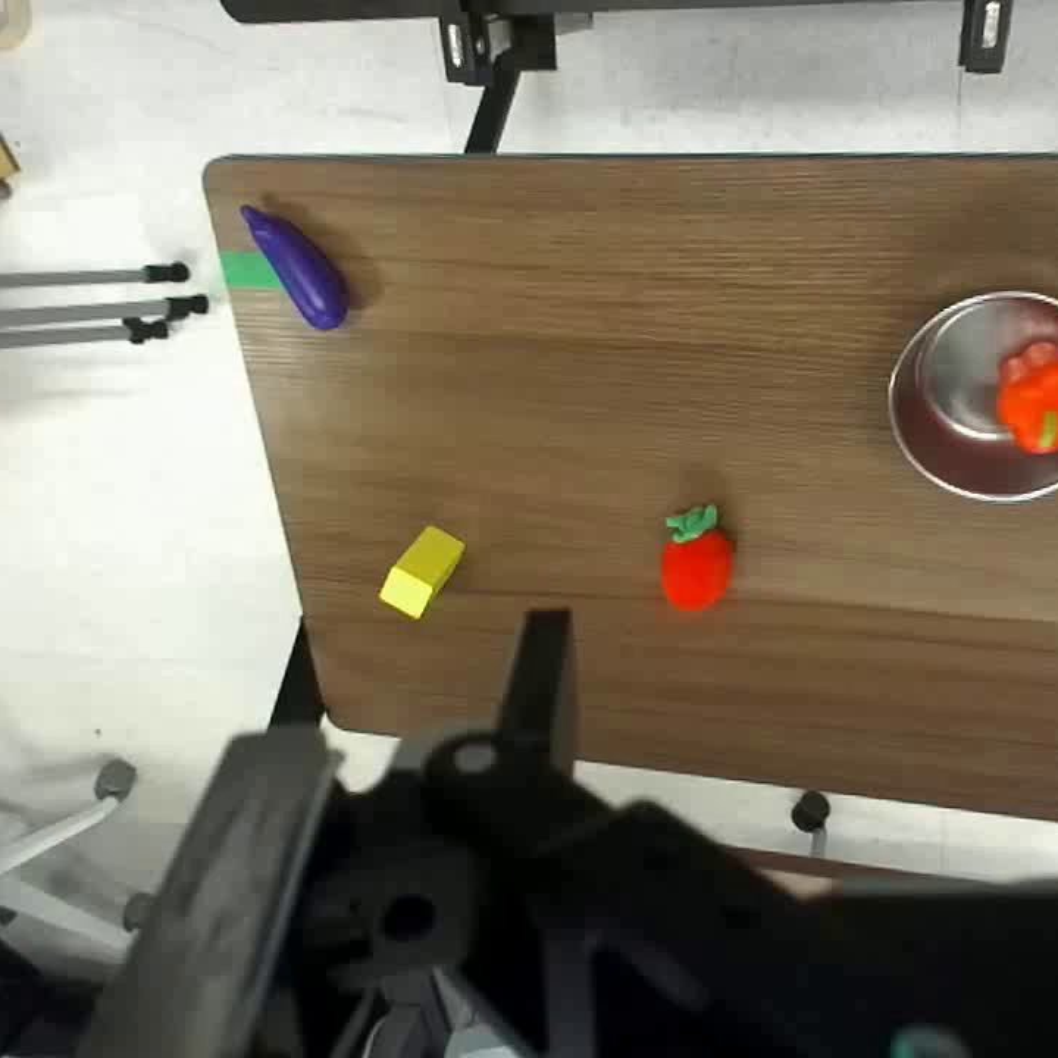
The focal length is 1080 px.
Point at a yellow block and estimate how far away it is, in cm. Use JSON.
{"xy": [422, 572], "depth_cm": 73.7}
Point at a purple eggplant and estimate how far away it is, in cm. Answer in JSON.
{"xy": [296, 271], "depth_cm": 65.5}
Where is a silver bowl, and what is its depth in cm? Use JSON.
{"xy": [945, 347], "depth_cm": 60.6}
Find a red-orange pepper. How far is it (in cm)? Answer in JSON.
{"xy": [1048, 406], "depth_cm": 55.2}
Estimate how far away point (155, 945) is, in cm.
8.7
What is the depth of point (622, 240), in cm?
62.8
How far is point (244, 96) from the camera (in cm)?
135.7
